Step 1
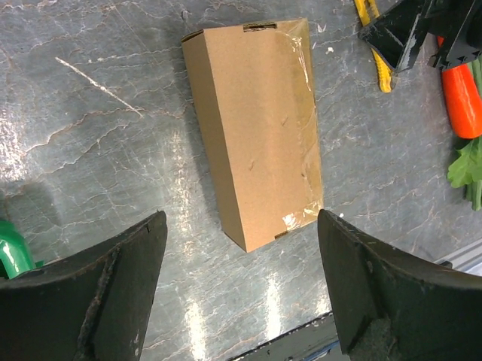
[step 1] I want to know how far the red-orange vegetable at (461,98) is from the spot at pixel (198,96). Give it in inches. 15.4 in
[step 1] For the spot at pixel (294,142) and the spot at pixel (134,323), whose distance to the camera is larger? the spot at pixel (294,142)
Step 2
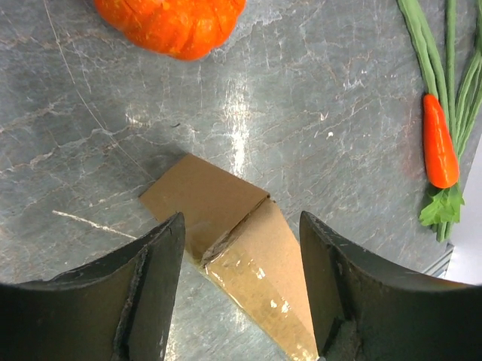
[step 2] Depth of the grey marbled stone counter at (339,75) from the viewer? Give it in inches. 11.5 in
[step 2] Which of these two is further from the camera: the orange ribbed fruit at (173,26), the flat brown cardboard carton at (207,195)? the flat brown cardboard carton
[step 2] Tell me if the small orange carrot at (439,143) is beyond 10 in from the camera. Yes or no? yes
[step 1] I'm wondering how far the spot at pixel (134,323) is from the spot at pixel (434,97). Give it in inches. 19.0 in
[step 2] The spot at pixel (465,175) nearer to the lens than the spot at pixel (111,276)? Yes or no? no
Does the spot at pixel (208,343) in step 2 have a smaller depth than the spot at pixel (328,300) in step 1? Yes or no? yes
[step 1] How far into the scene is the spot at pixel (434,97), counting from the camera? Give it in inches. 16.8 in
